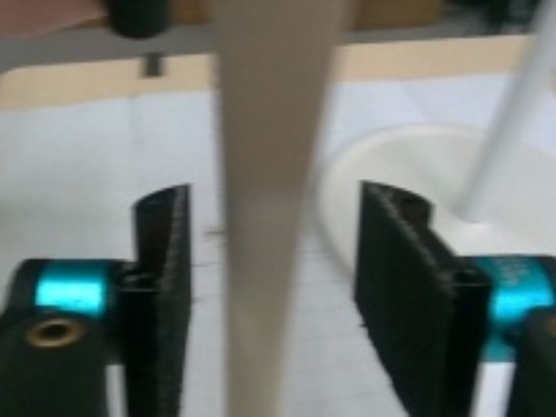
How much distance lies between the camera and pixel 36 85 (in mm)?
533

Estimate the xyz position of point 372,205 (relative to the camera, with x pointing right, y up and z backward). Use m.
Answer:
(0.017, 0.001, -0.113)

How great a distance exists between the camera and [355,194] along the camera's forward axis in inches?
16.96

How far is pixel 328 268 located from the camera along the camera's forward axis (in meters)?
0.39

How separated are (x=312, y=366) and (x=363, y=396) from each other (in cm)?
3.2

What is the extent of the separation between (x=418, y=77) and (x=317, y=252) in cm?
27.2

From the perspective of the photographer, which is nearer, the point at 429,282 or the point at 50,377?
the point at 50,377

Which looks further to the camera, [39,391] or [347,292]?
[347,292]

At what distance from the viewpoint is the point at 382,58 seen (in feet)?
2.03

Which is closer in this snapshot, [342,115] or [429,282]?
[429,282]

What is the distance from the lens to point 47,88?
0.53 meters

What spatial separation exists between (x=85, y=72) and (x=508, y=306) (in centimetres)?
54.4

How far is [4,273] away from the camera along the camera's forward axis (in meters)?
0.36

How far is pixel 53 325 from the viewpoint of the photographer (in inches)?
2.61

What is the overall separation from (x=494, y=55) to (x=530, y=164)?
0.22m

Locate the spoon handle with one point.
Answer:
(271, 159)

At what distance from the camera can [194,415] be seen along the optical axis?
0.31 meters

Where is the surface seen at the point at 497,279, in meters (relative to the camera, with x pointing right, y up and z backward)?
(0.030, -0.010, -0.085)
